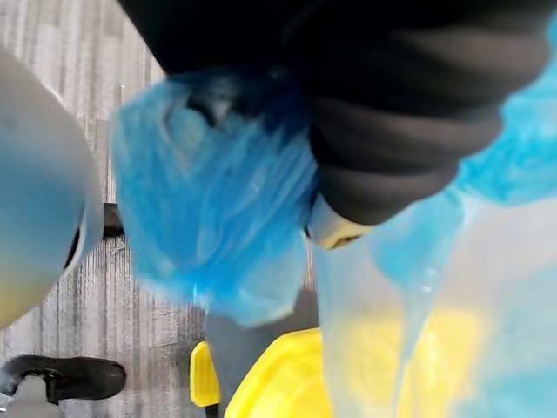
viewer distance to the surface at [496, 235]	15.5 cm
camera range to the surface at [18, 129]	12.1 cm
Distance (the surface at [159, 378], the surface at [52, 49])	72.0 cm
